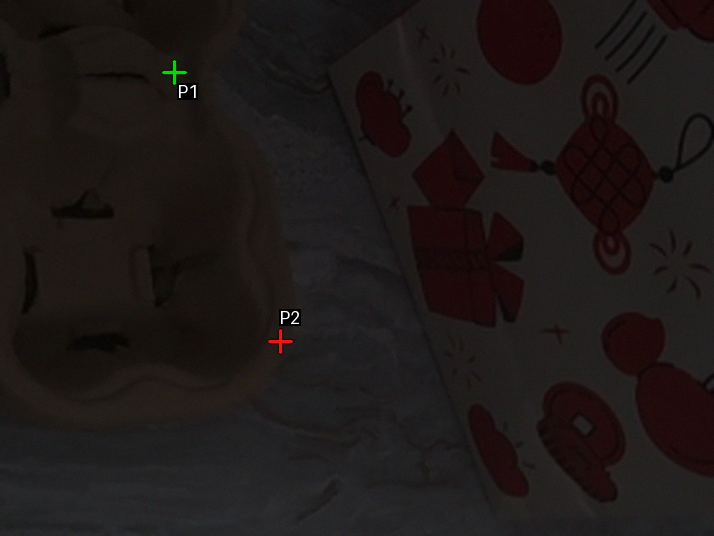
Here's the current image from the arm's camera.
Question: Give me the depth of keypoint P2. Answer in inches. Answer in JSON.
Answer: {"answer_in": 12.5}

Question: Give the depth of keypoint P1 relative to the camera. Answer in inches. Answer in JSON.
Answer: {"answer_in": 13.0}

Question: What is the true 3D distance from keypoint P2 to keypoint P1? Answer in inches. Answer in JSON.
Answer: {"answer_in": 3.8}

